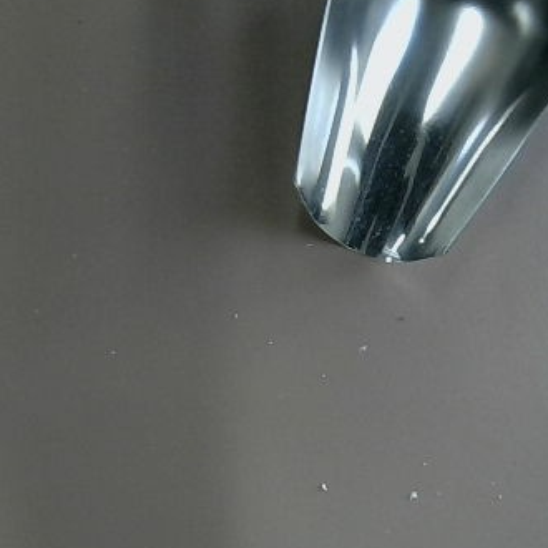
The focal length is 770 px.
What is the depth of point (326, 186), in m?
0.31
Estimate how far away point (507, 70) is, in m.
0.31
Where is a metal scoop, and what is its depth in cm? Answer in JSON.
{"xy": [445, 102], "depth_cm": 30.8}
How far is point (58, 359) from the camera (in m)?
0.33
